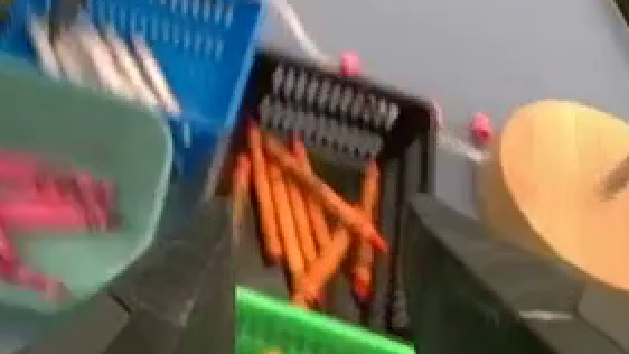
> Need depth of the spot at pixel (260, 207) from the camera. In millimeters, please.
398 mm.
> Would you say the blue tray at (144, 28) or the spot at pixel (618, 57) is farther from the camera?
The spot at pixel (618, 57).
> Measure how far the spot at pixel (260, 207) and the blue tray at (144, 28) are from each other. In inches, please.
5.6 in.
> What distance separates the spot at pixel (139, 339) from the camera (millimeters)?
66 mm.
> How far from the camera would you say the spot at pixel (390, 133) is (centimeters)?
43.1 cm.
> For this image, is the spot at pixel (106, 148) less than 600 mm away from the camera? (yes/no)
Yes.
